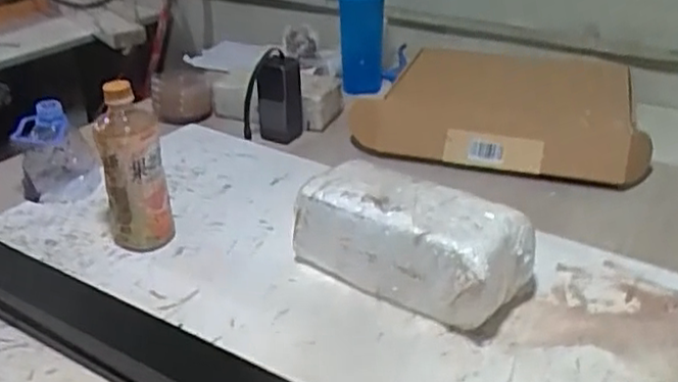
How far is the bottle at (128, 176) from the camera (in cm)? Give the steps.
Edge pixels: (116, 79), (148, 250)
True size ≈ 20.6 cm
Size in pixels = √((148 − 116)² + (250 − 79)²) = 174 px
Focal length ≈ 710 px
Distance = focal length × true size ÷ size in pixels = 710 × 20.6 ÷ 174 = 84.1 cm
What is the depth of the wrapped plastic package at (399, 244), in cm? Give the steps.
Edge pixels: (295, 198), (531, 277)
True size ≈ 27.2 cm
Size in pixels = √((531 − 295)² + (277 − 198)²) = 249 px
Distance = focal length × true size ÷ size in pixels = 710 × 27.2 ÷ 249 = 77.6 cm
